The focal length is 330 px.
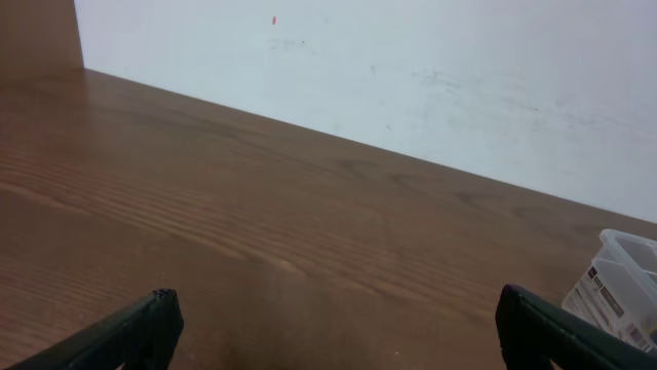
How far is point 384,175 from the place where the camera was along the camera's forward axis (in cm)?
53.1

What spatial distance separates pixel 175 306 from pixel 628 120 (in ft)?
2.261

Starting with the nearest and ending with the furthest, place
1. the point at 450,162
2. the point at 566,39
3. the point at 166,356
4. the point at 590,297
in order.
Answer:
1. the point at 166,356
2. the point at 590,297
3. the point at 566,39
4. the point at 450,162

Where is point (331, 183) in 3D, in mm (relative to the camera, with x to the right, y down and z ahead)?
(1, -3, 473)

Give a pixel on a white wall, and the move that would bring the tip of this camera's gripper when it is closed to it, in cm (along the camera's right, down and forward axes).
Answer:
(412, 71), offset (13.3, -21.8, 44.3)

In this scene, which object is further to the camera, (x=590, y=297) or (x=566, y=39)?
(x=566, y=39)

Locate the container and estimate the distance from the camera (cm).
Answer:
(623, 280), 28.8 cm

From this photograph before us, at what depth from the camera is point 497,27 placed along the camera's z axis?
48.9 cm

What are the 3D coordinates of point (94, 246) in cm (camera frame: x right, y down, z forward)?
(-20.9, 5.4, 29.3)

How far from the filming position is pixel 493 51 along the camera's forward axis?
50.6cm

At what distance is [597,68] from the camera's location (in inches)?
19.50

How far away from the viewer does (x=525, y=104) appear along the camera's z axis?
1.761ft

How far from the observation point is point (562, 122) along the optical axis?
542mm

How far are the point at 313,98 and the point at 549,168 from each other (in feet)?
1.425

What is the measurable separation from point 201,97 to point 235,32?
0.457ft

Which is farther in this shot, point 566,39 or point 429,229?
point 566,39

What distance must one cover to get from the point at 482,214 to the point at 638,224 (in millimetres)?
333

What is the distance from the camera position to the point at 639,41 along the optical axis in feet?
1.548

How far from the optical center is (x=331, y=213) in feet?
1.357
